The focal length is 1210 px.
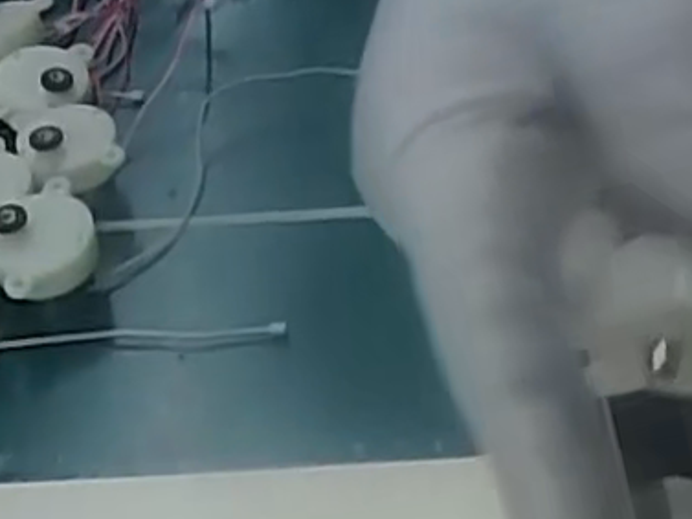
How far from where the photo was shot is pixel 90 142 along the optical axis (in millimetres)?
379

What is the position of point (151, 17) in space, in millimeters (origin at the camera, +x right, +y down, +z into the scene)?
(-78, -96, 470)

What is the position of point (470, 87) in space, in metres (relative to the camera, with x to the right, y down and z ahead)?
(0.021, -0.029, 0.203)

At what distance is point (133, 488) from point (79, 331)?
0.190 ft

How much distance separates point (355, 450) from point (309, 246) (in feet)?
0.245

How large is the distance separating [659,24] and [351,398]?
17.8 centimetres

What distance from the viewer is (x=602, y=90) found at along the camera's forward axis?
18.2 centimetres

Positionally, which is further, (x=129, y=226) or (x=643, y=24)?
(x=129, y=226)

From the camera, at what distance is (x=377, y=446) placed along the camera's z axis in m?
0.328

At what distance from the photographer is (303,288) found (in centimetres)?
36.2

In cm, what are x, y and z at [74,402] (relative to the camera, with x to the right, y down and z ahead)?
(-7.8, 4.0, 34.5)

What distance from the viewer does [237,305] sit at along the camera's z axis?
36.1 centimetres

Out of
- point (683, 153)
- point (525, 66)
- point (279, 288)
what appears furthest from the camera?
point (279, 288)

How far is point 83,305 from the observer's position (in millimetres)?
363

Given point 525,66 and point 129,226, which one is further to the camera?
point 129,226

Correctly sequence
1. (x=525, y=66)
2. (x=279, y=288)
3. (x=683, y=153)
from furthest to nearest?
(x=279, y=288), (x=525, y=66), (x=683, y=153)

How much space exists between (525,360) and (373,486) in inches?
5.52

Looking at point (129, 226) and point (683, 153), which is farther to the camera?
point (129, 226)

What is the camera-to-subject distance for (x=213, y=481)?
321mm

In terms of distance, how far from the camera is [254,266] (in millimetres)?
371

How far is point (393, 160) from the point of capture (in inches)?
8.11

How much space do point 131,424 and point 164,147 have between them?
0.113m

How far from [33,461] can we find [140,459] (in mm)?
29
